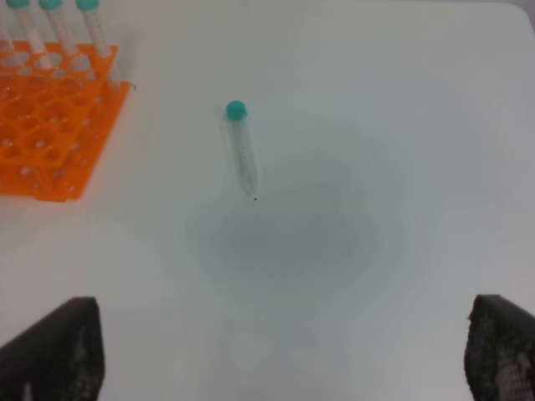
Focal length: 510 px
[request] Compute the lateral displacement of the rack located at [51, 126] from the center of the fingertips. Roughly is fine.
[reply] left: 7 inches
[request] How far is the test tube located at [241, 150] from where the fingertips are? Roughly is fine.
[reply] 16 inches
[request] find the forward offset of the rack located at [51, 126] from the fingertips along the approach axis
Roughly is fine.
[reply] 14 inches
